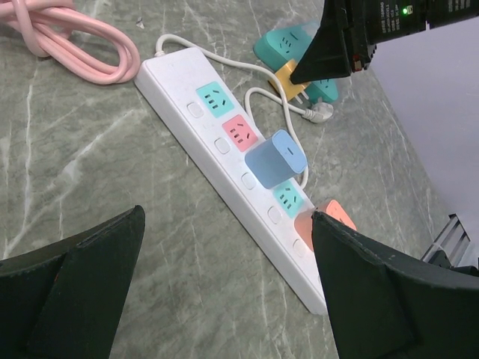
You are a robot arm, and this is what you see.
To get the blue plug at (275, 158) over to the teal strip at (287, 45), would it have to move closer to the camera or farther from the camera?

farther

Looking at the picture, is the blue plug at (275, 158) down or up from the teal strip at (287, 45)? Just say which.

down

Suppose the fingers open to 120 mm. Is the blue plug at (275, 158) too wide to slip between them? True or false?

false

